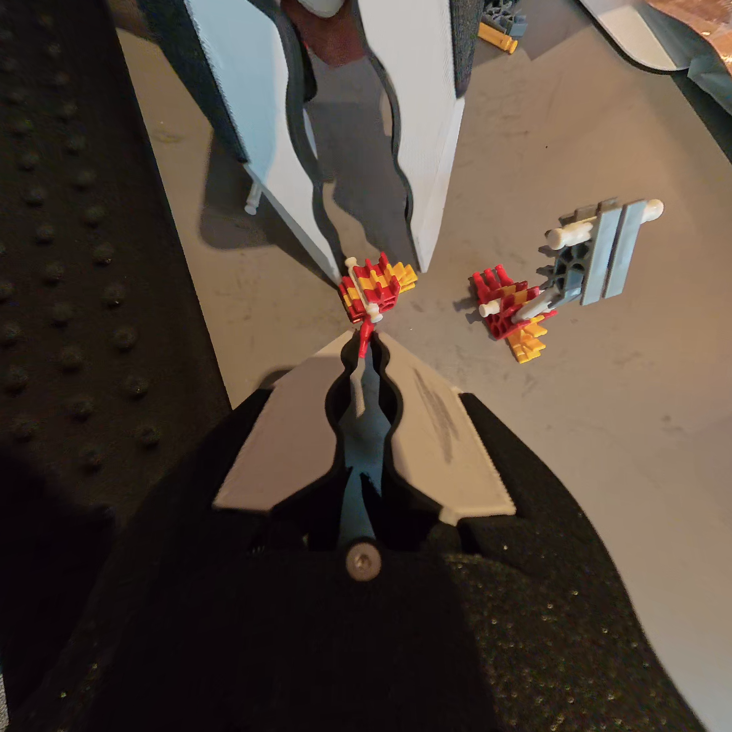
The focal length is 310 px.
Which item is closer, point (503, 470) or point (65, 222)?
point (503, 470)

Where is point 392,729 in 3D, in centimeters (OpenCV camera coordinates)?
(0.3, 4.3, 3.6)

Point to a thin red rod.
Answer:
[366,336]

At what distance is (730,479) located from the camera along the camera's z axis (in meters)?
0.141

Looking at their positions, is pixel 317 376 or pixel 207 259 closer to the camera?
pixel 317 376

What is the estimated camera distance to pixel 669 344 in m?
0.155

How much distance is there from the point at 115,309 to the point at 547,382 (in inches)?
8.00

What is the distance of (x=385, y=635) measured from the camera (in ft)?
0.142

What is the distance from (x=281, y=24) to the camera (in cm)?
9.0

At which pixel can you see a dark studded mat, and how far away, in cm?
[79,237], 14.3 cm

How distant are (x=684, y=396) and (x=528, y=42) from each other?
0.236 meters

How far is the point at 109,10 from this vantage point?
0.661 ft

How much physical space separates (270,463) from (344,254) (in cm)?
12.5

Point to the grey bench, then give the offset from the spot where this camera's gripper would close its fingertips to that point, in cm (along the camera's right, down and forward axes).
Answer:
(554, 435), offset (8.9, 4.8, -0.7)

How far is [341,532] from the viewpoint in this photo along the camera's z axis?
0.135 meters

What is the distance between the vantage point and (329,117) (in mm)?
186

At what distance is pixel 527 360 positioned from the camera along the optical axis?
5.93 inches

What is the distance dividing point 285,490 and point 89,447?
110 millimetres

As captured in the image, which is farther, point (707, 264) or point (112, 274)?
point (707, 264)

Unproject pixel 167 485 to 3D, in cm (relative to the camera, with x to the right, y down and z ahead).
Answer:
(-4.3, 2.6, 6.7)
